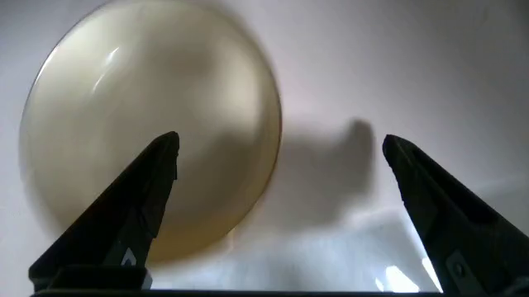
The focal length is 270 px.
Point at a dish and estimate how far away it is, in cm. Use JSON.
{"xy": [150, 131], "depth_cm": 16.2}
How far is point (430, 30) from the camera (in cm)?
13.5
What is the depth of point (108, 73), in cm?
16.0
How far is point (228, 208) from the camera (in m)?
0.15
